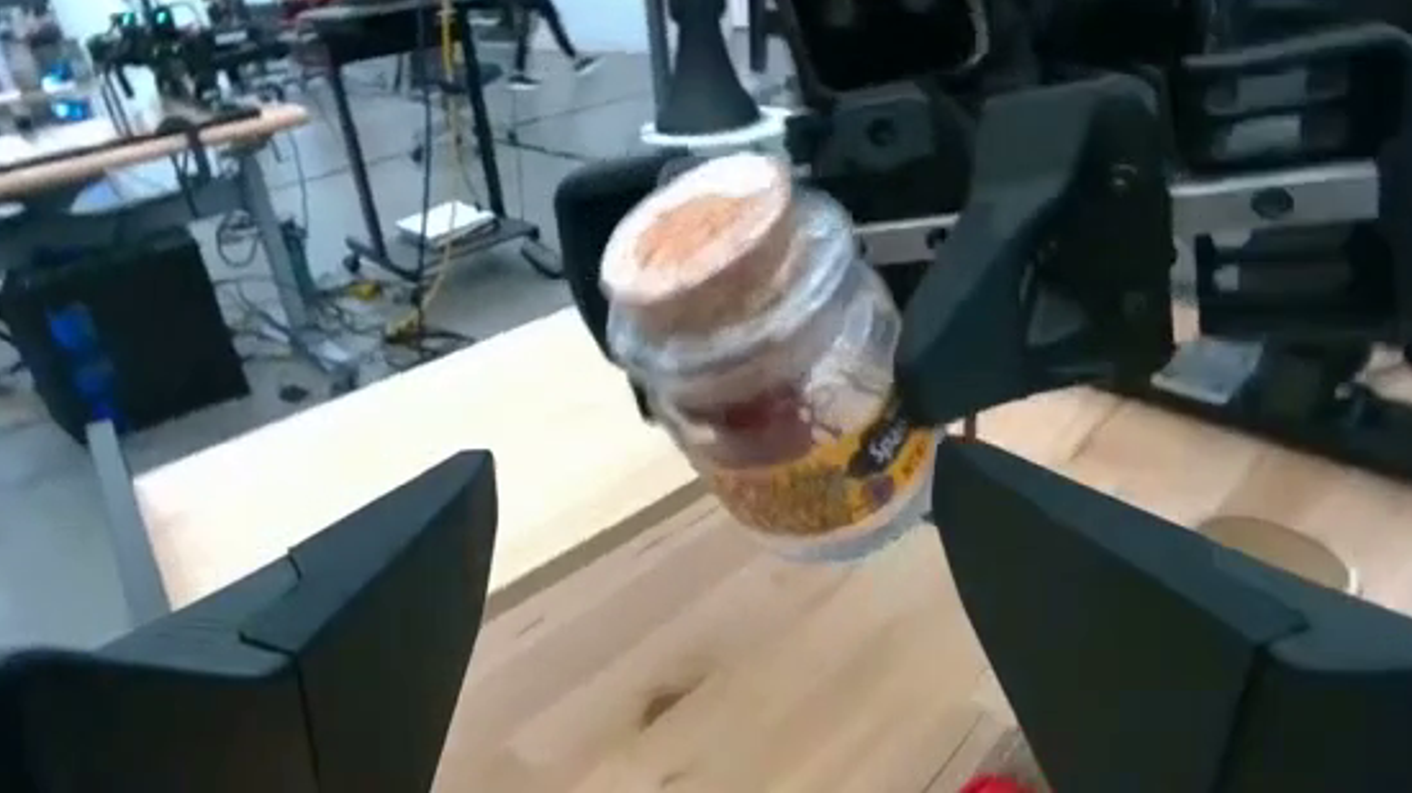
The maximum extent of the jar @ x=756, y=345 is roughly 0.067 m.
From the lens, the jar @ x=756, y=345 is about 0.113 m away.
